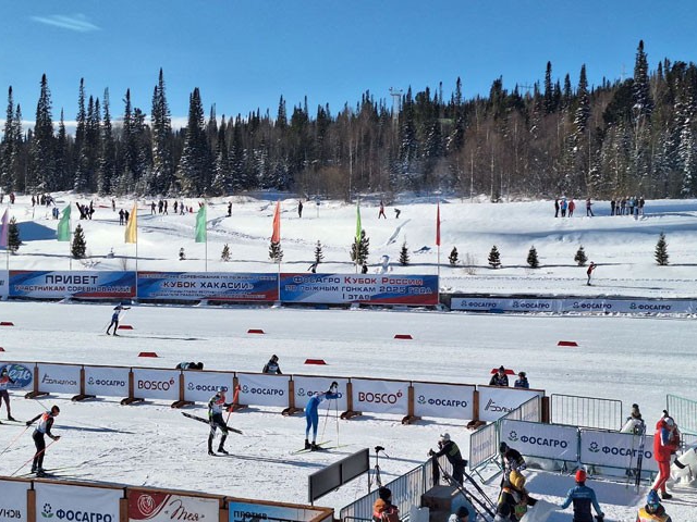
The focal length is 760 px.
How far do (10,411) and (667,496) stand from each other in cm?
1324

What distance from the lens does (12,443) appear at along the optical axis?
14.5m

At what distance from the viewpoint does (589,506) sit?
30.1 ft

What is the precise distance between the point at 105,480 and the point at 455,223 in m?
41.1

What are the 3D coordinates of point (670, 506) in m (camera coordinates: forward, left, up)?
(10.99, -4.70, -3.59)

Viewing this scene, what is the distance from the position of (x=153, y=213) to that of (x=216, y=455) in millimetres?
53823

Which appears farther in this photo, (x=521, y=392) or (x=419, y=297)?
(x=419, y=297)

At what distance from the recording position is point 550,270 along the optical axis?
130 feet

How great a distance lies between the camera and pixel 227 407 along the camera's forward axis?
56.1 ft

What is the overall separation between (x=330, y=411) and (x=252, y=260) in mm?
29127

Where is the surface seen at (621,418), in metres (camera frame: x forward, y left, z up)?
(15.42, -5.58, -3.22)

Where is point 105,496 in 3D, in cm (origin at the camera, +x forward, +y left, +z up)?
(987, 314, -304)

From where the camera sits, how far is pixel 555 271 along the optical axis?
3942 centimetres

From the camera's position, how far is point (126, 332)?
2754cm

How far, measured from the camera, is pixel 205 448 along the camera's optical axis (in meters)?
14.1

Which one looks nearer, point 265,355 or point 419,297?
point 265,355

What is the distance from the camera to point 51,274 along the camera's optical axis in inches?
1401

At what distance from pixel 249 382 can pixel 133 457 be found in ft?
13.4

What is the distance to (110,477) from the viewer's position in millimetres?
12416

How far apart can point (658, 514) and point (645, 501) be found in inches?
107

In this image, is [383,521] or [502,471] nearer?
[383,521]

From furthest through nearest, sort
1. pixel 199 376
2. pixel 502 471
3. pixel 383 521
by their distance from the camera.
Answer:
pixel 199 376
pixel 502 471
pixel 383 521

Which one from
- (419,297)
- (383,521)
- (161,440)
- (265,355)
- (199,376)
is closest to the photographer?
(383,521)
